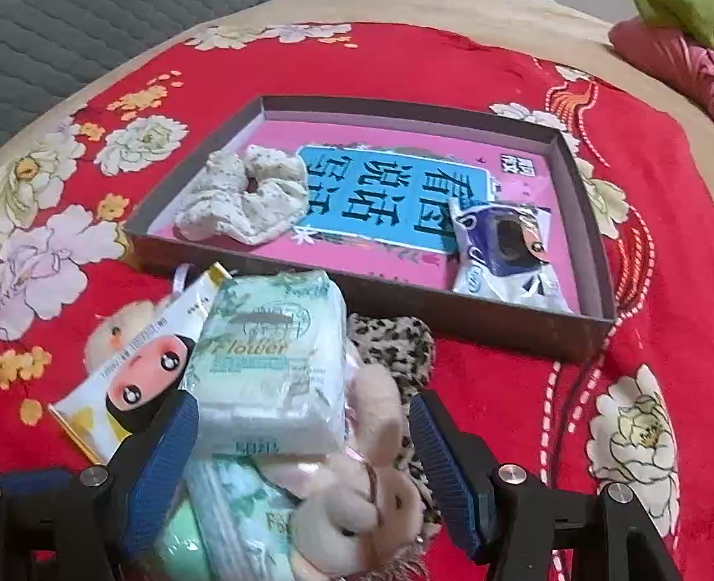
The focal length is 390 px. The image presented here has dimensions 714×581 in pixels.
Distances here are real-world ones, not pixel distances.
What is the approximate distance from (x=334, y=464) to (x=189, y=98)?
1.476 ft

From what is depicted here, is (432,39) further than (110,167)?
Yes

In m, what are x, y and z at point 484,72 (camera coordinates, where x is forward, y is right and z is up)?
(0.439, 0.175, 0.281)

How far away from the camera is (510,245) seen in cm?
21.4

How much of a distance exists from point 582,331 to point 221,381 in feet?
0.56

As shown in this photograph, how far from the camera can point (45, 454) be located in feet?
0.48

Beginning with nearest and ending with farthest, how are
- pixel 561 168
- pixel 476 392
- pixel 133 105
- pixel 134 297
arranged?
pixel 476 392
pixel 134 297
pixel 561 168
pixel 133 105

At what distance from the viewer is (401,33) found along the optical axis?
0.51 metres

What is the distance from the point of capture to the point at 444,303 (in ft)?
0.62

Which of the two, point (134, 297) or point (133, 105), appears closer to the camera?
point (134, 297)

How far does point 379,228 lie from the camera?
26.0 centimetres

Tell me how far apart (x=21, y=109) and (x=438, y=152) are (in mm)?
641

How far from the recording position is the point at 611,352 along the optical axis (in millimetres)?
190

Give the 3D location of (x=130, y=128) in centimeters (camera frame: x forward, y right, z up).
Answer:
(36.3, -25.1, 18.7)

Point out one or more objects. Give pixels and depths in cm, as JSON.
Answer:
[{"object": "shallow brown box", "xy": [585, 217], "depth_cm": 23.9}, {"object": "plush rabbit", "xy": [352, 501], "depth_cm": 11.1}, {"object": "pale scrunchie", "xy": [244, 195], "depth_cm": 24.4}, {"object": "leopard scrunchie", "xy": [397, 348], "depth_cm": 17.1}, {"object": "dark wipes pack", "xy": [505, 252], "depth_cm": 21.2}]

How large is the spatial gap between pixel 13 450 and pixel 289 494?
0.17 meters

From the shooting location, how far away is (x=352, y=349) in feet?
0.52

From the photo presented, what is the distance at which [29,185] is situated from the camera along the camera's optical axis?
0.30 meters
